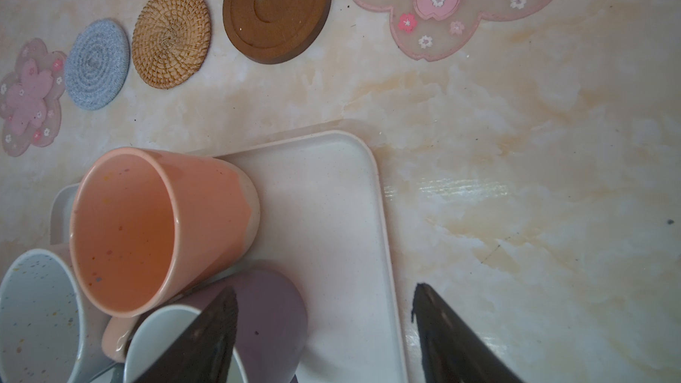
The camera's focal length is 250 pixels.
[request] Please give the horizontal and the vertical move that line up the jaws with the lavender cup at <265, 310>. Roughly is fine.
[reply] 4 centimeters to the left, then 6 centimeters down
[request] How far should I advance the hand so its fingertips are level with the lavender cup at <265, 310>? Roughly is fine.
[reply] Roughly 4 centimeters
